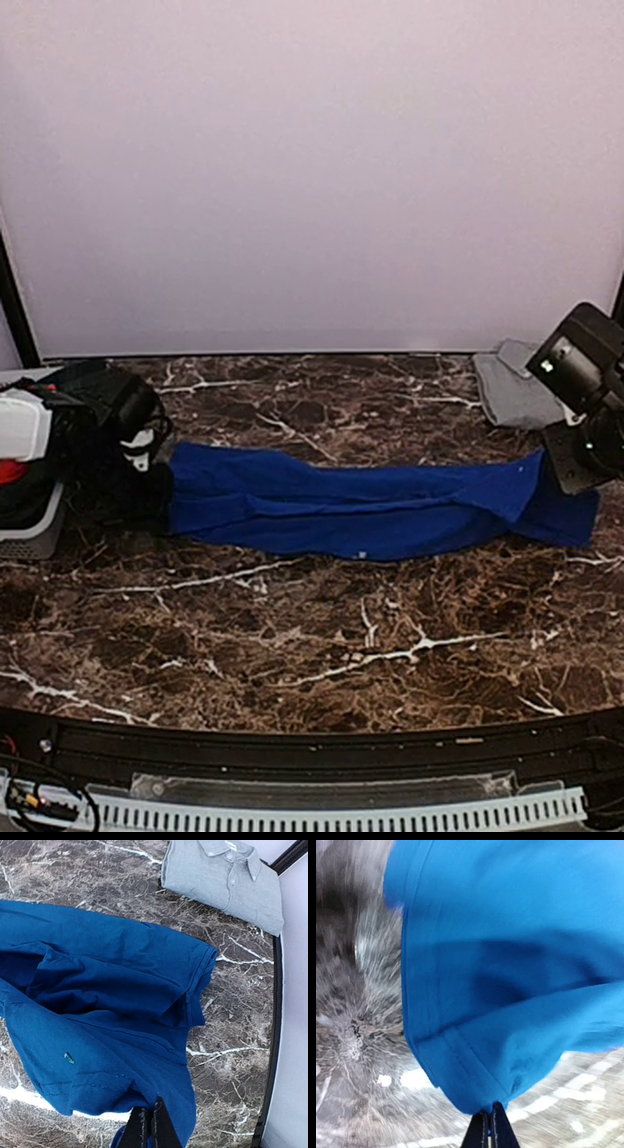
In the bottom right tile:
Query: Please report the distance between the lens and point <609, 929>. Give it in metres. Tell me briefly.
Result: Looking through the camera, point <609, 929> is about 0.142 m away.
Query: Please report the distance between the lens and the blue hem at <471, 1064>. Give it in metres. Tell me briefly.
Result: Looking through the camera, the blue hem at <471, 1064> is about 0.123 m away.
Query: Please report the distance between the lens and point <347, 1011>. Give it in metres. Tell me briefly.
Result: Looking through the camera, point <347, 1011> is about 0.120 m away.
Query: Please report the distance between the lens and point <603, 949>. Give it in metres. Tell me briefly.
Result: Looking through the camera, point <603, 949> is about 0.143 m away.
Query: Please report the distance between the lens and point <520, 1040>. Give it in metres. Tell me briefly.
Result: Looking through the camera, point <520, 1040> is about 0.130 m away.
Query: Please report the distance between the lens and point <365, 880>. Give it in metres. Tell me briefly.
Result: Looking through the camera, point <365, 880> is about 0.109 m away.
